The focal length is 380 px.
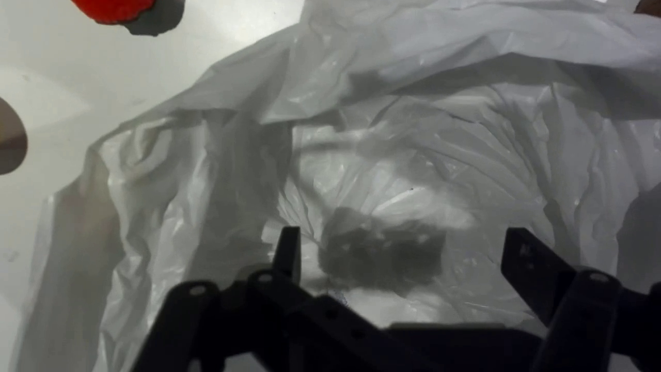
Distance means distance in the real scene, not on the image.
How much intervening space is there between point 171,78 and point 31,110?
0.299ft

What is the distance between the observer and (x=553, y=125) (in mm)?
193

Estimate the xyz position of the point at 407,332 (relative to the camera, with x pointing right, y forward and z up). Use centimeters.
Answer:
(1.9, 9.4, -3.6)

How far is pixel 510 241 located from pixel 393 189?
8.0cm

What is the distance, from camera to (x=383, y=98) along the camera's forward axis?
0.681 ft

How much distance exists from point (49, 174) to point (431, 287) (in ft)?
0.820

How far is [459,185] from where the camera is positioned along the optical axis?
0.710 feet

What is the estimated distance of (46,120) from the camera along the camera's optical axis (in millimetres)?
229

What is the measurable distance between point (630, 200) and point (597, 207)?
0.016 meters

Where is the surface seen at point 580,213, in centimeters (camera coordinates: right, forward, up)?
(13.6, 20.7, -1.4)

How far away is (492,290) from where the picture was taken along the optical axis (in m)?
0.234

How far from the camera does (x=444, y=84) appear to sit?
20.0cm

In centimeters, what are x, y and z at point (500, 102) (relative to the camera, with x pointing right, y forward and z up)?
(8.8, 19.9, 4.5)

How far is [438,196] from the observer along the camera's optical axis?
22.0 centimetres

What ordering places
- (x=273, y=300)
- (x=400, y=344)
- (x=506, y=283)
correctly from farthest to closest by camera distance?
(x=506, y=283) → (x=273, y=300) → (x=400, y=344)

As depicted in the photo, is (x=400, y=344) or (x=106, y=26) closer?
(x=400, y=344)

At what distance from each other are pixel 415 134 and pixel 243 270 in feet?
0.425

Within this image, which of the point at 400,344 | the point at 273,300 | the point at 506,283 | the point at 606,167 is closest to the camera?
the point at 400,344

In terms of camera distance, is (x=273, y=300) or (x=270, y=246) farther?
(x=270, y=246)

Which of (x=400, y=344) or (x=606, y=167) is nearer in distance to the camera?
(x=400, y=344)

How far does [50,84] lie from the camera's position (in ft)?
0.732

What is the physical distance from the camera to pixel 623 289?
115 mm

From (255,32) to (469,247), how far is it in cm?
17.4
